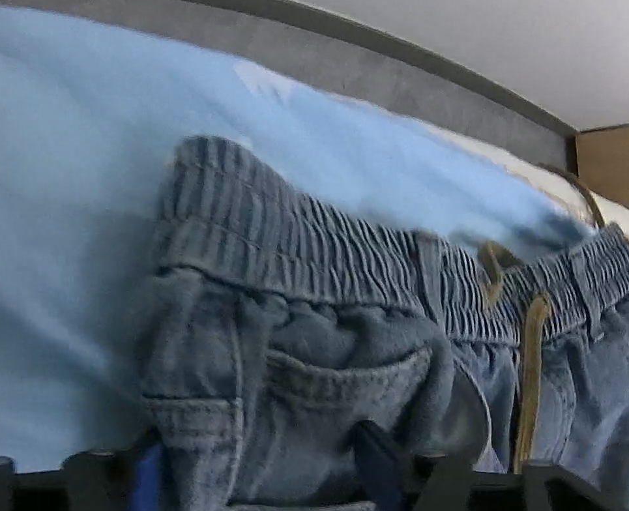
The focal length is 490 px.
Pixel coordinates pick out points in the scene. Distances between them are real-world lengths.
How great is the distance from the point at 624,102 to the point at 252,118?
1.283 metres

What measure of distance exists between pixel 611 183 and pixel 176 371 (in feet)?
5.044

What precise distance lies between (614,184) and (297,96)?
4.697 feet

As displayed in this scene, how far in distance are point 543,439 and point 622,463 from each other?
0.117 m

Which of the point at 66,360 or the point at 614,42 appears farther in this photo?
the point at 614,42

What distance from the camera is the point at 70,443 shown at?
0.149m

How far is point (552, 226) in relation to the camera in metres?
0.319

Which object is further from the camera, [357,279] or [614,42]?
[614,42]

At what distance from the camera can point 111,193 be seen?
16.7 cm

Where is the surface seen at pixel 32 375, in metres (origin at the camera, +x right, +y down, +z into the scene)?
(-0.098, 0.040, 0.144)

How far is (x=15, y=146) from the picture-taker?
0.146 metres

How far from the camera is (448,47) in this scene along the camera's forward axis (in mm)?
975

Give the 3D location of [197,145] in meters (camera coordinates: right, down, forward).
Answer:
(-0.037, -0.036, 0.151)

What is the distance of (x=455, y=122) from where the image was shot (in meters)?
1.131

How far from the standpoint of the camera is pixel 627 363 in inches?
10.28

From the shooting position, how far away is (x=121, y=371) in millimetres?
160

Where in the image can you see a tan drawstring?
[532, 365]

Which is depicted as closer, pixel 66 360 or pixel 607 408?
pixel 66 360
